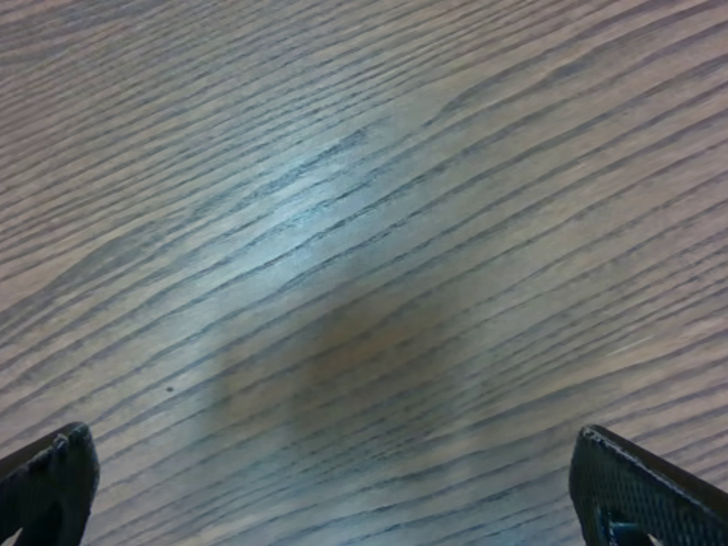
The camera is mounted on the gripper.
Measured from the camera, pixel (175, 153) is 7 in away.
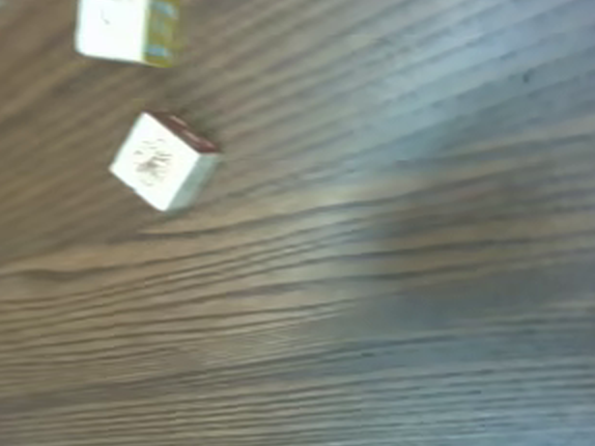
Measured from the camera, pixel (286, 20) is 11 in away.
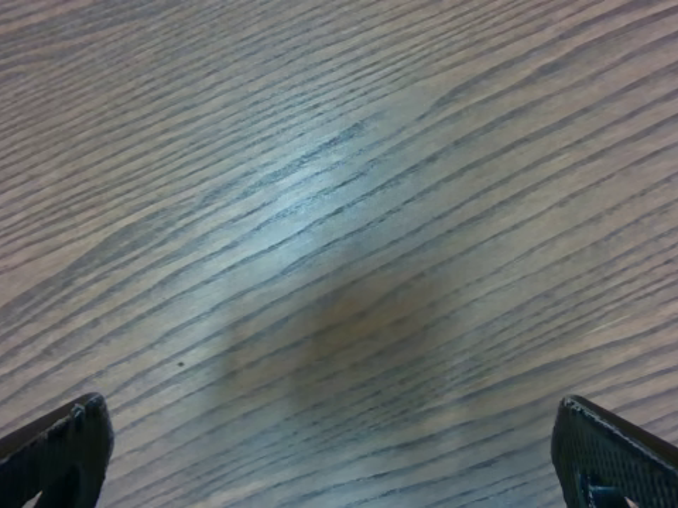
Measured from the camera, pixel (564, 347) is 7 in away.
